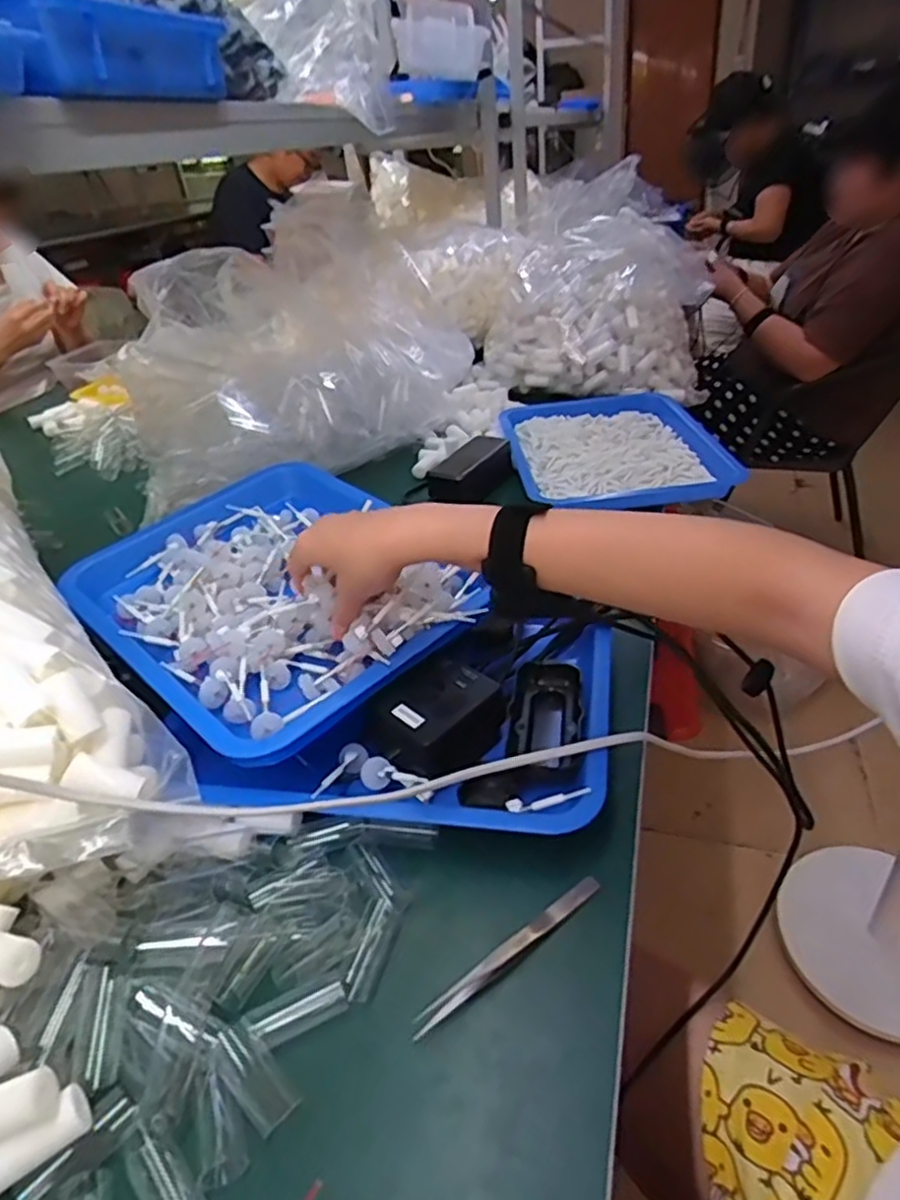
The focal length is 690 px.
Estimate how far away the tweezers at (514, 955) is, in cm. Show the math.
Edge pixels: (413, 1035), (597, 880)
Real span across the line of sight ≈ 13.6 cm
Apparent span = √((597 − 413)² + (1035 − 880)²) = 241 px
Distance = focal length × real span / apparent span = 690 × 13.6 / 241 = 38.9 cm
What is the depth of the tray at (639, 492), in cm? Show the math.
Edge pixels: (524, 491), (747, 468)
Real span across the line of sight ≈ 30.9 cm
Apparent span = √((747 − 524)² + (491 − 468)²) = 224 px
Distance = focal length × real span / apparent span = 690 × 30.9 / 224 = 95.2 cm
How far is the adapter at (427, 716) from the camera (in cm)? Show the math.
Edge pixels: (367, 718), (505, 718)
Real span across the line of sight ≈ 10.1 cm
Apparent span = 505 − 367 = 138 px
Distance = focal length × real span / apparent span = 690 × 10.1 / 138 = 50.5 cm
